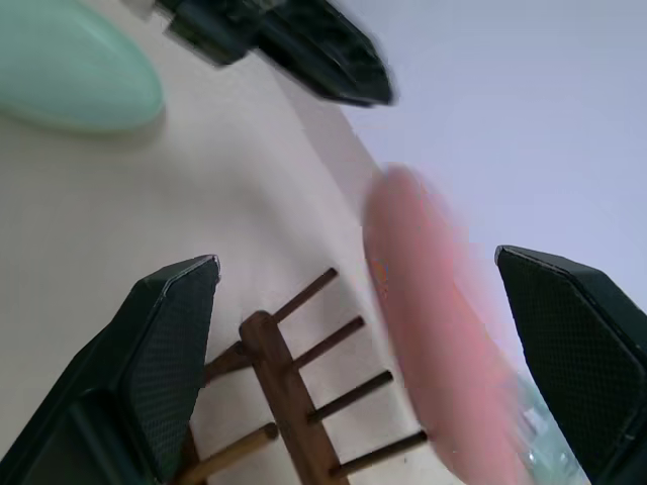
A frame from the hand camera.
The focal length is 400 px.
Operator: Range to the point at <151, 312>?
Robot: 0.067m, roughly.
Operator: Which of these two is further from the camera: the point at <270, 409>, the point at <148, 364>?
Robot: The more distant is the point at <270, 409>.
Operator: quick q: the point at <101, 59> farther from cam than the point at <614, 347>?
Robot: Yes
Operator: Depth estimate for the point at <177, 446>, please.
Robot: It's 0.073m away.
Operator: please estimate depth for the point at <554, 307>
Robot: The camera is 0.077m from the point at <554, 307>.
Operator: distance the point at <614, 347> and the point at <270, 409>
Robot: Estimated: 0.239m.
